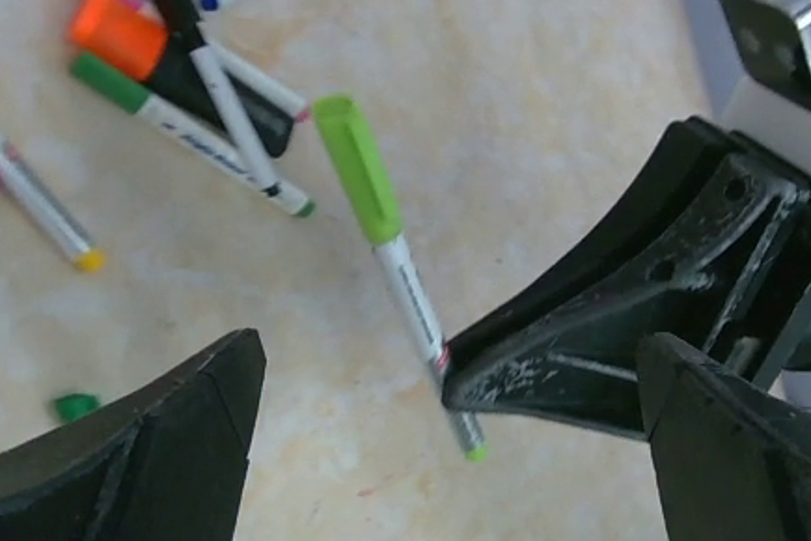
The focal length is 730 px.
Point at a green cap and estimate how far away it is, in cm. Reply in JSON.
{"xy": [345, 131], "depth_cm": 18.1}
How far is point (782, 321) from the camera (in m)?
0.228
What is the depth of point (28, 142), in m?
0.279
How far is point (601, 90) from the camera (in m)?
0.603
